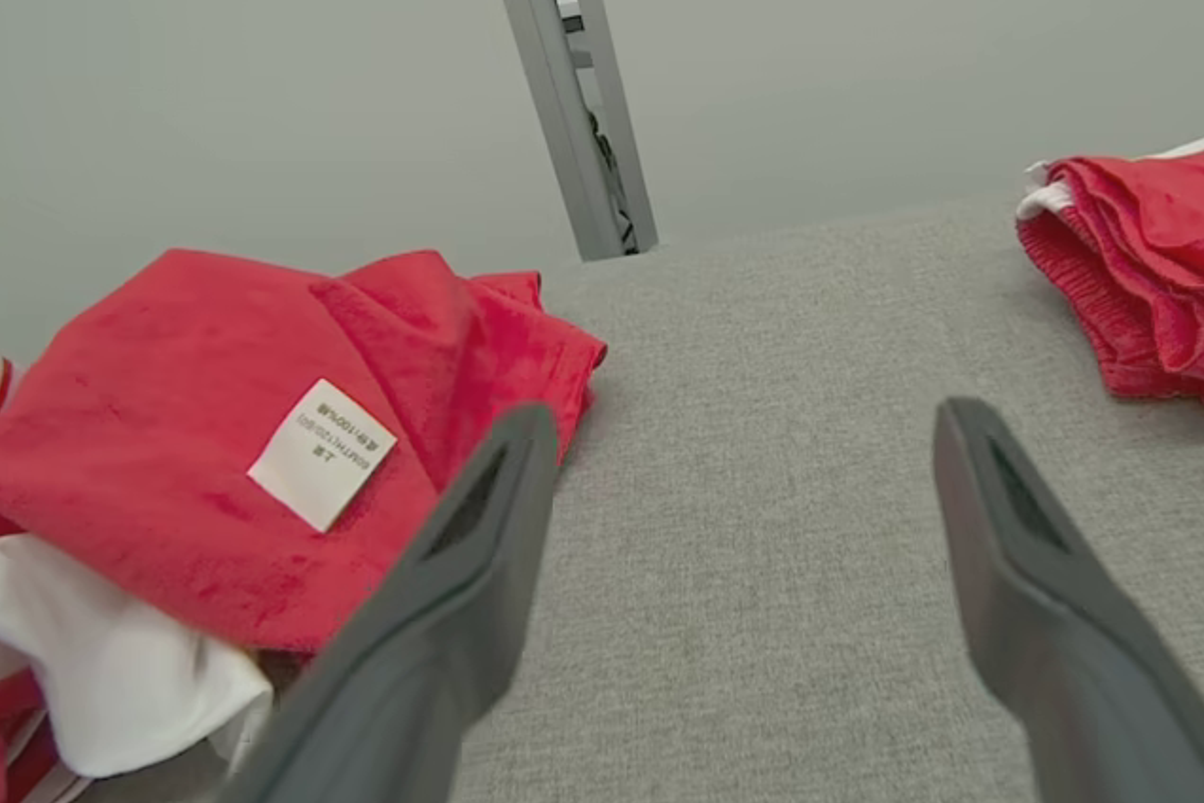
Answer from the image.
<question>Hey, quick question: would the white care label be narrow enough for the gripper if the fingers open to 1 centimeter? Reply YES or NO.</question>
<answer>NO.</answer>
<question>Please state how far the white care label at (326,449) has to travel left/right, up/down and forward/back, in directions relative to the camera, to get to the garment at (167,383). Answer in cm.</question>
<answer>left 4.8, up 1.6, forward 1.1</answer>
